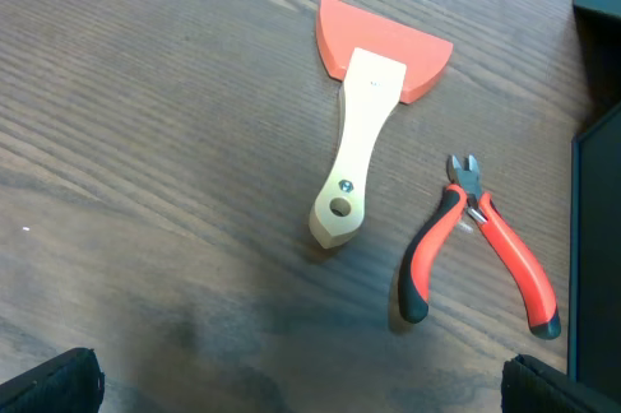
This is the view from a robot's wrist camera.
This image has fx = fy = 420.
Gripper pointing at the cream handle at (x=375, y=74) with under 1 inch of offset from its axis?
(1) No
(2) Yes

(1) No

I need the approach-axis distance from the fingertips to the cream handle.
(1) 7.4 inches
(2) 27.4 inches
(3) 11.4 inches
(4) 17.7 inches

(1) 7.4 inches

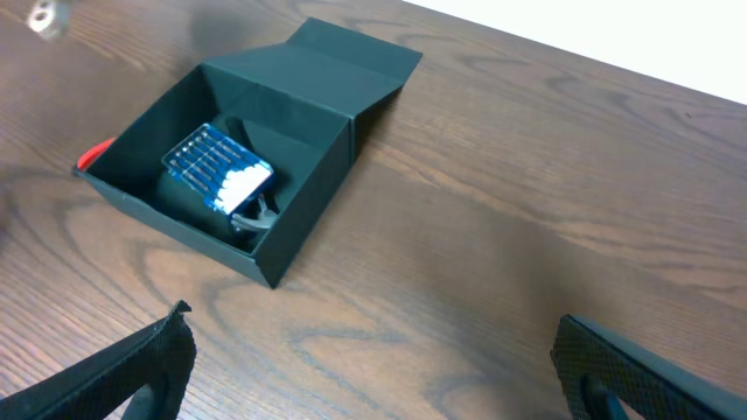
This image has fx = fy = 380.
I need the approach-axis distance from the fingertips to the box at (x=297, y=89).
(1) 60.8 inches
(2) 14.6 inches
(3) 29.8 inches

(2) 14.6 inches

